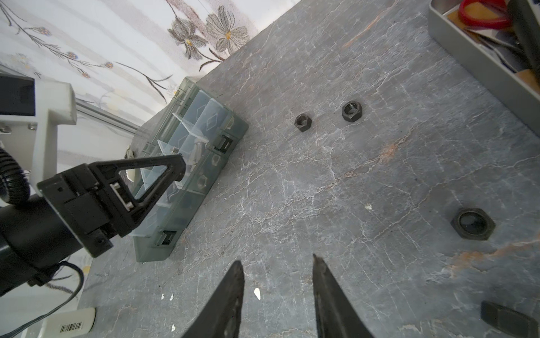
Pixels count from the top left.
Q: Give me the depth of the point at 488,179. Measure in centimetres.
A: About 15 cm.
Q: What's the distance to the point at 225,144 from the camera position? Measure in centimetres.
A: About 33 cm.
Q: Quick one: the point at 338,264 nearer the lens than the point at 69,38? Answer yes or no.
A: Yes.
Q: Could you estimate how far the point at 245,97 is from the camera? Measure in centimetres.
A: About 39 cm.
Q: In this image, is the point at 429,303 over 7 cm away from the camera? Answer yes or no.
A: Yes.
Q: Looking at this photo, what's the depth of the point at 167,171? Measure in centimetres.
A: About 22 cm.
